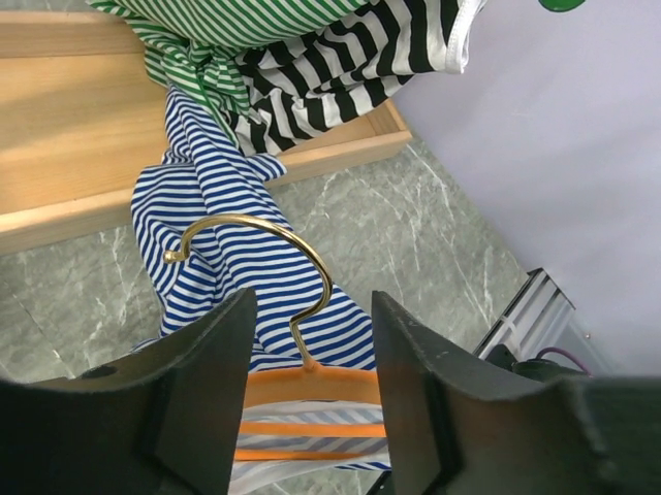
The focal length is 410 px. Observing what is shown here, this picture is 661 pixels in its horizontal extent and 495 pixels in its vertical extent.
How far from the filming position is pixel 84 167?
43.0 centimetres

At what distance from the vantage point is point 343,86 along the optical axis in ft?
1.506

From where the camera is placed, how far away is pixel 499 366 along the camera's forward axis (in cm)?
57.0

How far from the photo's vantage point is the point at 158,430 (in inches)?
2.60

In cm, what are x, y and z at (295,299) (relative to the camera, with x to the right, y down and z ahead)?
(-2.7, 4.0, 33.1)

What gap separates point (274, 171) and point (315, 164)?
7.8 cm

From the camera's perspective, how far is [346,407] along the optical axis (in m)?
0.180

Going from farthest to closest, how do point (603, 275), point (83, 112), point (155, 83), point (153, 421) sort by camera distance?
point (603, 275) → point (155, 83) → point (83, 112) → point (153, 421)

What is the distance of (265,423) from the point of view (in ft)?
0.610

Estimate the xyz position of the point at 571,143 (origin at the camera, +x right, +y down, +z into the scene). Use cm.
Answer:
(34.5, -15.1, 56.9)

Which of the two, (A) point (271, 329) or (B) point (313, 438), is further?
(A) point (271, 329)

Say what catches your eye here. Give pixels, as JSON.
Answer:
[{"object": "orange hanger", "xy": [311, 387]}]

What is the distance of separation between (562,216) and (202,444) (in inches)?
26.65

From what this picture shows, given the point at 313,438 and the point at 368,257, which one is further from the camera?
the point at 368,257

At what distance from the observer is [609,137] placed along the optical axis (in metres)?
0.534

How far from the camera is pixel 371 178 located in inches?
24.02

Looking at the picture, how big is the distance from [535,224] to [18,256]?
0.700 m

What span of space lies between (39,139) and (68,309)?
0.612 feet
